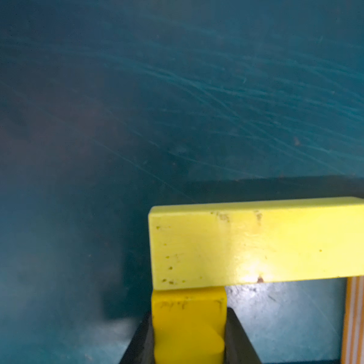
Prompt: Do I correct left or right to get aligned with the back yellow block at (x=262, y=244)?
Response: right

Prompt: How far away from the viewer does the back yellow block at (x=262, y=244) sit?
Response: 7.9 centimeters

